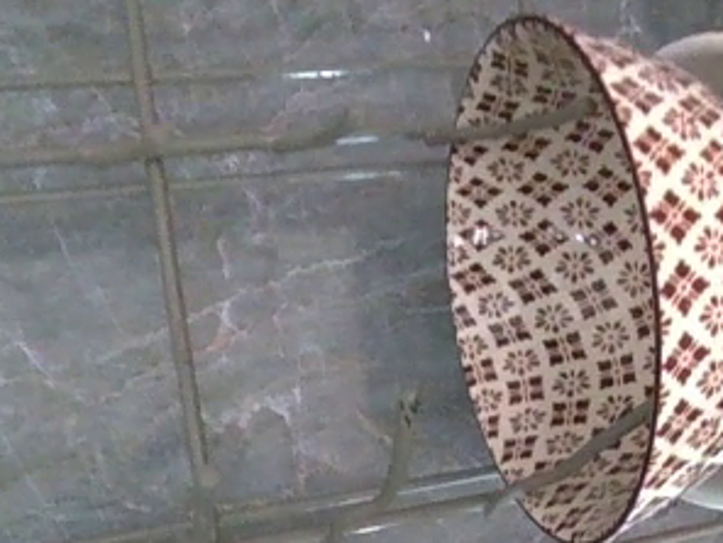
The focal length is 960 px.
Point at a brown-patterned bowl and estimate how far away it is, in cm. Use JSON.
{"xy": [624, 238], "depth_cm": 26.4}
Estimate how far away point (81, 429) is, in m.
0.266
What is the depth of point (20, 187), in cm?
26.6
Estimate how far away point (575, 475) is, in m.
0.244
